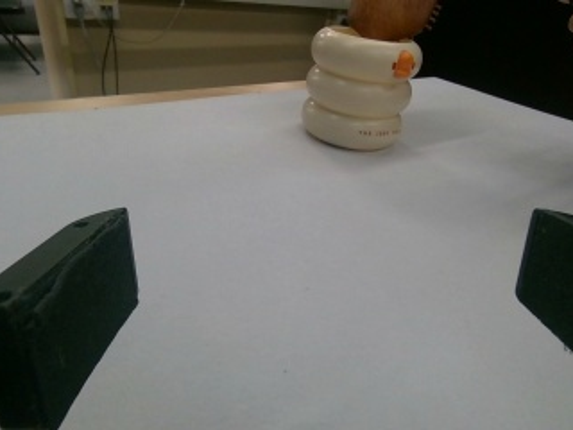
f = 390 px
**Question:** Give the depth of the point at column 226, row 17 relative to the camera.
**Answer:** 156 cm

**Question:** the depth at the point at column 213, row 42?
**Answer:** 159 cm

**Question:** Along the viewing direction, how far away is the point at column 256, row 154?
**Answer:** 34 cm

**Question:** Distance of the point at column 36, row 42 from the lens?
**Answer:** 317 cm

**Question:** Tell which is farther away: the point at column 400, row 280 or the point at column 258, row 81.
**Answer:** the point at column 258, row 81

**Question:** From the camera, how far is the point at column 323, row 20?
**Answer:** 180 cm

